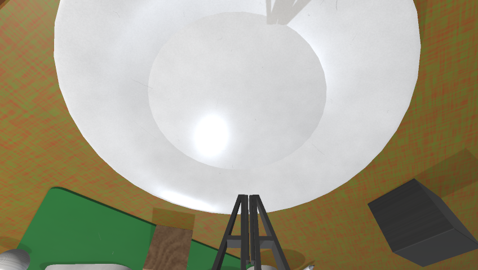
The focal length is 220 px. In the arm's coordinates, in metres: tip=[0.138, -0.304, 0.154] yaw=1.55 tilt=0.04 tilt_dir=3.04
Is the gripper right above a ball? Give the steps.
Ball: pixel (14, 260)
Spot straight below the gripper: (245, 117)
Offset right in the picture ≈ -0.317 m
Offset up in the picture ≈ -0.239 m
Picture right, in the arm's axes = (cos(yaw), sin(yaw)) = (cos(1.55), sin(1.55)) = (0.021, 1.000)
Picture up, in the arm's axes = (-sin(yaw), cos(yaw)) = (-1.000, 0.021)
Move = offset right × picture right + offset up × picture up = -0.317 × (0.021, 1.000) + (-0.239) × (-1.000, 0.021) = (0.232, -0.322) m
Goal = tip + move = (0.138, -0.304) + (0.232, -0.322) = (0.370, -0.626) m
Length of the move = √(0.232² + (-0.322)²) = 0.397 m
Lined up (within 0.02 m)? 0.397 ≥ 0.02, so no
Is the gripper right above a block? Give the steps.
Block: pixel (420, 225)
Spot straight below the gripper: (245, 117)
Offset right in the picture ≈ 0.171 m
Offset up in the picture ≈ -0.092 m
Picture right, in the arm's axes = (cos(yaw), sin(yaw)) = (cos(1.55), sin(1.55)) = (0.021, 1.000)
Picture up, in the arm's axes = (-sin(yaw), cos(yaw)) = (-1.000, 0.021)
Move = offset right × picture right + offset up × picture up = 0.171 × (0.021, 1.000) + (-0.092) × (-1.000, 0.021) = (0.096, 0.169) m
Goal = tip + move = (0.138, -0.304) + (0.096, 0.169) = (0.234, -0.135) m
Length of the move = √(0.096² + 0.169²) = 0.194 m
Lined up (within 0.02 m)? 0.194 ≥ 0.02, so no
